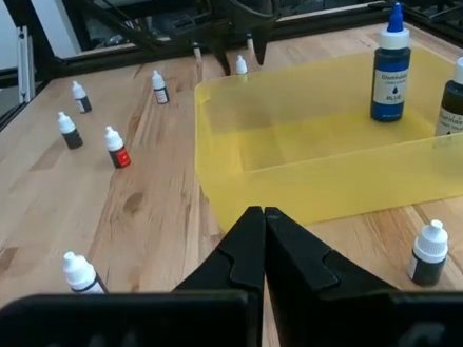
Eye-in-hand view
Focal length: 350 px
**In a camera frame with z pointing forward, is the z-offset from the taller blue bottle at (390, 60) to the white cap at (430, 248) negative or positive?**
negative

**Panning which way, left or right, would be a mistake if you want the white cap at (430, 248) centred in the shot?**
left

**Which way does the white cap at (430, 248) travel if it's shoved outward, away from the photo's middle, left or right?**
right

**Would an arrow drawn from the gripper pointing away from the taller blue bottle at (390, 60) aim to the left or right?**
left

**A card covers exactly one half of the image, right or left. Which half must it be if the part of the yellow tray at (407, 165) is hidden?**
right

